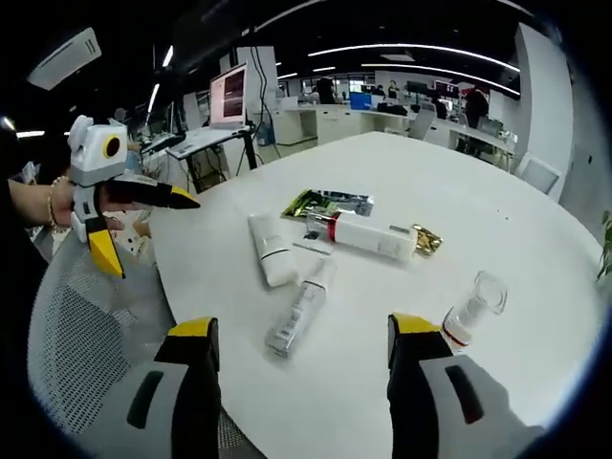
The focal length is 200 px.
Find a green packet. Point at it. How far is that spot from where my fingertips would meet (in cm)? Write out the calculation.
Where the fingertips would meet: pixel (319, 312), depth ≈ 12.8 cm
Green packet: pixel (335, 201), depth ≈ 41.0 cm
Ahead = object depth − fingertip depth = 41.0 − 12.8 = 28.2 cm
Right of the fingertips ≈ 5.5 cm
Down from the fingertips ≈ -11.5 cm
Total distance = √(ahead² + right² + down²) = √(28.2² + 5.5² + (-11.5)²) = 30.9 cm
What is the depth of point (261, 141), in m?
3.71
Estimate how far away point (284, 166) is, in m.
0.62
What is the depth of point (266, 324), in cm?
21.0
